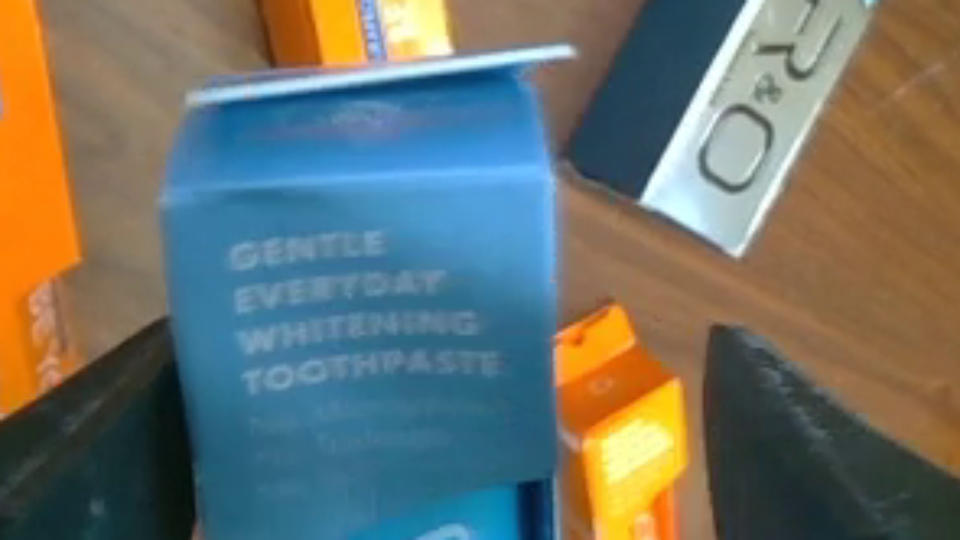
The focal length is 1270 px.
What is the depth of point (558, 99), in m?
0.371
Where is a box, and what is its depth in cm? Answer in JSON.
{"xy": [356, 216], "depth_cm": 11.7}
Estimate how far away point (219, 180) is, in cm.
11.5
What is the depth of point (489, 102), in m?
0.127
